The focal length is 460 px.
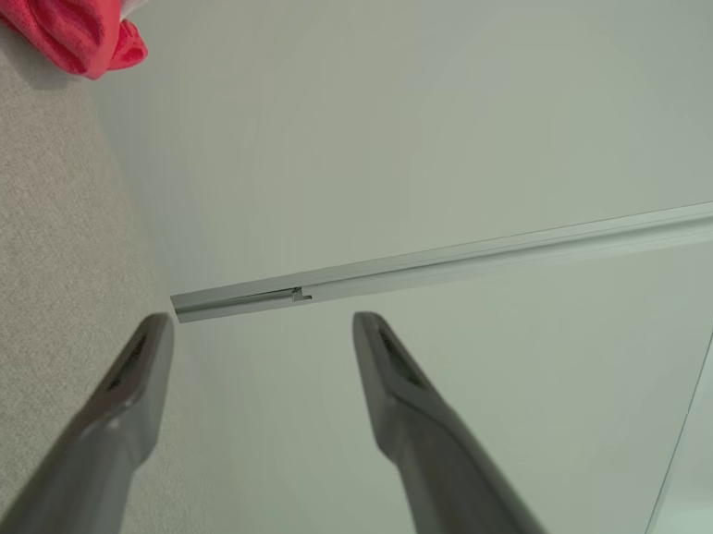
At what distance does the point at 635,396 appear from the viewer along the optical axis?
0.863 metres

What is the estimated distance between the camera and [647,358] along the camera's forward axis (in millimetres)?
816

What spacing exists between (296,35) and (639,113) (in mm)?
412

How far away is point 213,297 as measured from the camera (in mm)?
675

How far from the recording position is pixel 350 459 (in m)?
0.859

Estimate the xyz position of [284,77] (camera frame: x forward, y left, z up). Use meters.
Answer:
(0.529, 0.084, 0.223)

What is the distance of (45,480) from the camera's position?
5.8 cm

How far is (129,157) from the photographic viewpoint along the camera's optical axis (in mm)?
569

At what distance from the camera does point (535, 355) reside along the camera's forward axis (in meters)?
0.791

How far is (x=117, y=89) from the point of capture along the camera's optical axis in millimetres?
525

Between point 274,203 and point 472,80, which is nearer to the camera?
point 472,80

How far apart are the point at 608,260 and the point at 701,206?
0.127 metres

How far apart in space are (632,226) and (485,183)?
217mm

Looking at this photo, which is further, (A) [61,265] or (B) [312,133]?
(B) [312,133]

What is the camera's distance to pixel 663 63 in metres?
0.564

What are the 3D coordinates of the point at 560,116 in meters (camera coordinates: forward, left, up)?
(0.581, -0.236, 0.176)

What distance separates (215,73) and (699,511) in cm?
128.2

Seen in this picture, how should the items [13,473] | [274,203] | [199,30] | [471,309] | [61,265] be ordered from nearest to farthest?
[13,473] → [61,265] → [199,30] → [274,203] → [471,309]

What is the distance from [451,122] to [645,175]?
263 mm

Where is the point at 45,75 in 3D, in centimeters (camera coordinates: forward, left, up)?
(24.7, 18.7, 11.7)

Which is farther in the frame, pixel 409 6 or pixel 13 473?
pixel 409 6

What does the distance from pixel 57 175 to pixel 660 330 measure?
0.848m

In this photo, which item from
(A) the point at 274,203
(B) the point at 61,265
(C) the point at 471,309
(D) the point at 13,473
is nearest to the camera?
(D) the point at 13,473
